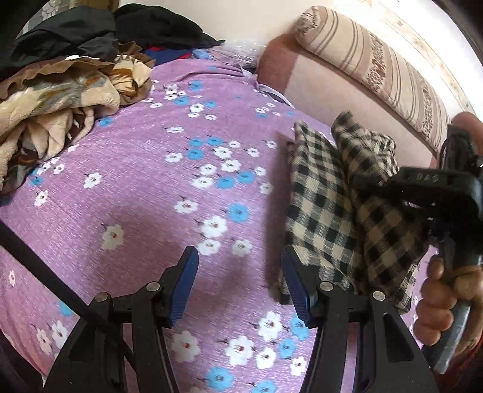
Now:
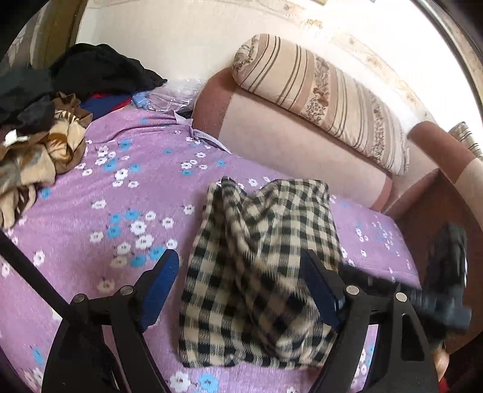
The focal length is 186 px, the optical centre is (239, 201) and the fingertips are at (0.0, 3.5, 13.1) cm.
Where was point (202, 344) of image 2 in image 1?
[312, 265]
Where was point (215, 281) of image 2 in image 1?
[320, 201]
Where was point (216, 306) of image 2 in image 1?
[320, 228]
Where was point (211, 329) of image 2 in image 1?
[318, 253]
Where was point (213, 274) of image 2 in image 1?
[318, 192]
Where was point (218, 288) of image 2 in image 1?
[322, 208]
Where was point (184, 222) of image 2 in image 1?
[270, 154]
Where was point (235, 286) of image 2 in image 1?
[341, 209]
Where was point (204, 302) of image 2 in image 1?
[309, 221]
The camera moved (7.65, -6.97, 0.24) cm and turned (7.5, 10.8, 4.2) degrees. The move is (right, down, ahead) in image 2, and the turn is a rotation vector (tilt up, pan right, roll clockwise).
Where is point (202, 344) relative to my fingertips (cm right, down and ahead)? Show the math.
Match in image 1: (312, 265)
Lens distortion: too large to triangulate
Depth by eye ≈ 14.0 cm
Right of the camera ≈ -3.7 cm
Down from the camera ≈ 14.0 cm
From the fingertips = (right, down, depth) − fingertips = (-3.7, 14.0, 14.0) − (0.0, 3.5, 13.1) = (-3.7, 10.5, 0.9) cm
Would closing now pinch that exact spot? no
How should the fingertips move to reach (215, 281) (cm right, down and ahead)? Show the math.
Match in image 1: (320, 201)
Lens distortion: too large to triangulate
Depth by eye ≈ 19.3 cm
Right of the camera ≈ -2.7 cm
Down from the camera ≈ 8.9 cm
From the fingertips = (right, down, depth) − fingertips = (-2.7, 8.9, 19.3) − (0.0, 3.5, 13.1) = (-2.7, 5.4, 6.2) cm
Would closing now pinch that exact spot? no
